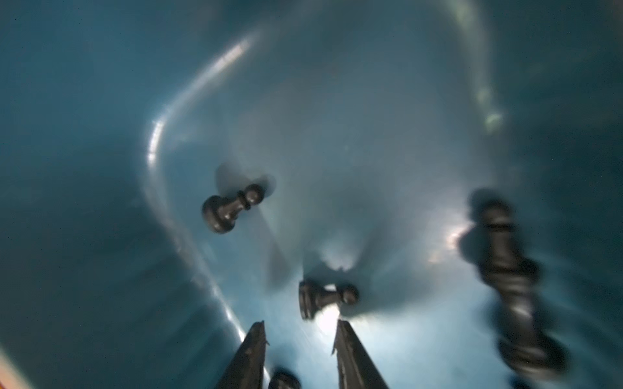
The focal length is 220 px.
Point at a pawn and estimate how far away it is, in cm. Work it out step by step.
Position in the image: (316, 297)
Edge pixels: (299, 300), (358, 300)
Apparent size = 358 - 299 = 59 px
Actual size ≈ 2.5 cm
Distance from the camera = focal length · actual size / apparent size = 220 · 2.5 / 59 = 9.3 cm
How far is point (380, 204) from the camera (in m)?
0.081
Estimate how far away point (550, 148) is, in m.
0.055
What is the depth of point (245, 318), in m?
0.121
